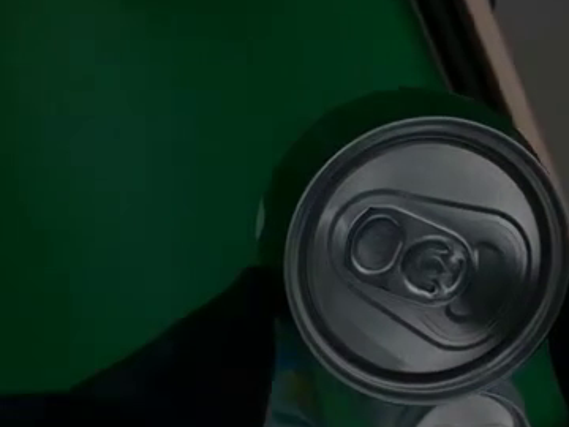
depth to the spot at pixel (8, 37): 28.2 centimeters
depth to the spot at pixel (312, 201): 9.3 centimeters
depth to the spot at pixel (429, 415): 18.8 centimeters
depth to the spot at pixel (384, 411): 19.7 centimeters
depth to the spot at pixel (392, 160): 9.0 centimeters
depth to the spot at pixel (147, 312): 30.2 centimeters
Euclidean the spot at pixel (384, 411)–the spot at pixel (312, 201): 13.5 centimeters
